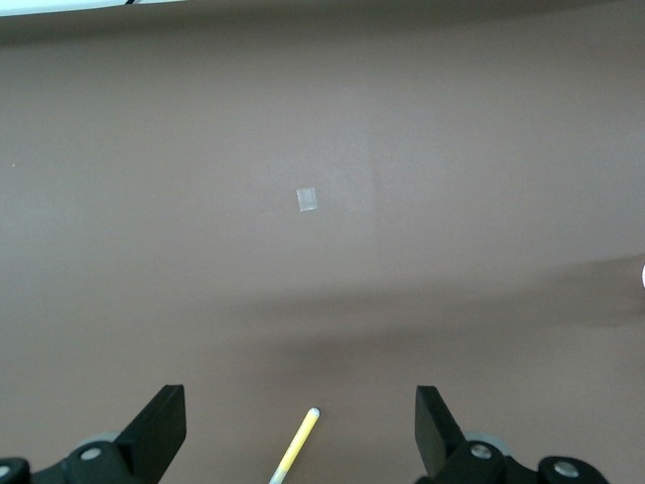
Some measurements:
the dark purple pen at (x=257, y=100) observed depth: can't see any dark purple pen
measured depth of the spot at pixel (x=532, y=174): 51.8 cm
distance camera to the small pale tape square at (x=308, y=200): 53.5 cm
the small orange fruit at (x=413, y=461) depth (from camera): not found
